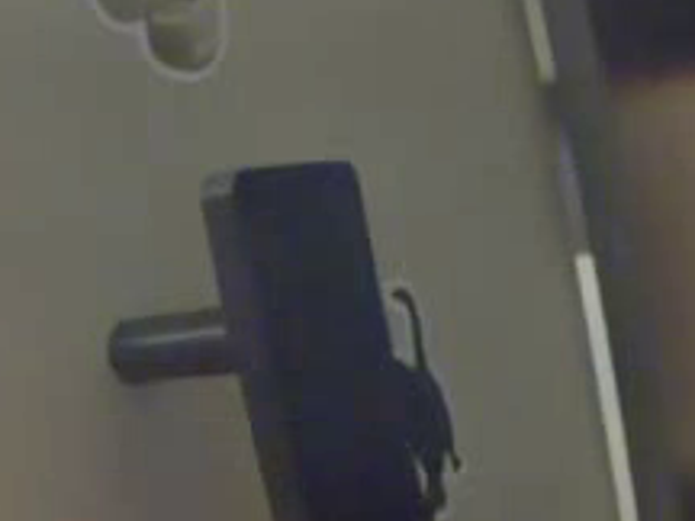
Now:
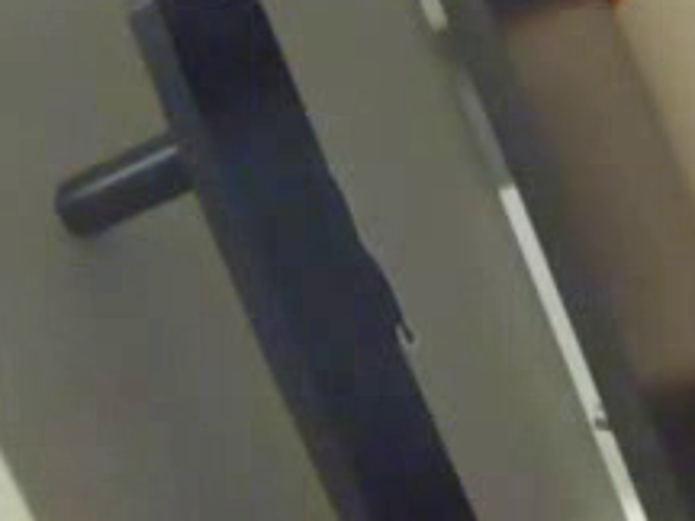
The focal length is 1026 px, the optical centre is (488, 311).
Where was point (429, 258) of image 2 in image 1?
[485, 389]
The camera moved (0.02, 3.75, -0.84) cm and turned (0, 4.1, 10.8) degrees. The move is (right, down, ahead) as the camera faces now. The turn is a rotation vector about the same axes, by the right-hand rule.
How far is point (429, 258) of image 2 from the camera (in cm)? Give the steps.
Same point in image 1: (485, 389)
Lens distortion: too large to triangulate
Depth ≈ 25.4 cm
